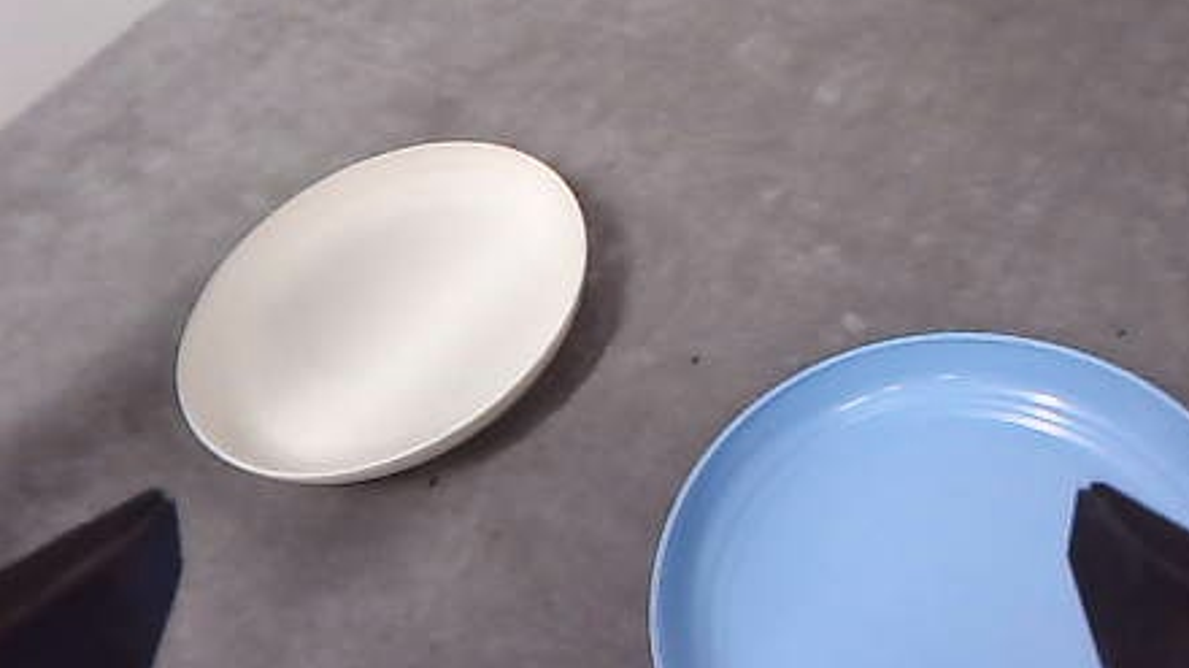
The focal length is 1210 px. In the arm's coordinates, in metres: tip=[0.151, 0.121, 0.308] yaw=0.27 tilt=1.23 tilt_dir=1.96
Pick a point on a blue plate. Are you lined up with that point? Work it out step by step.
Blue plate: pixel (968, 604)
Where the gripper would land if lowered vertically: below the image
Offset right in the image: about 0.027 m
Offset up in the image: about 0.146 m
Image right, in the arm's axes = (cos(yaw), sin(yaw)) = (cos(0.27), sin(0.27)) = (0.964, 0.267)
Image up, in the arm's axes = (-sin(yaw), cos(yaw)) = (-0.267, 0.964)
Move = offset right * image right + offset up * image up = 0.027 * (0.964, 0.267) + 0.146 * (-0.267, 0.964) = (-0.013, 0.148) m
Target = tip + move = (0.151, 0.121) + (-0.013, 0.148) = (0.138, 0.269) m
Distance to move = sqrt((-0.013)^2 + 0.148^2) = 0.149 m
Lined up (within 0.02 m)? 0.149 >= 0.02, so no
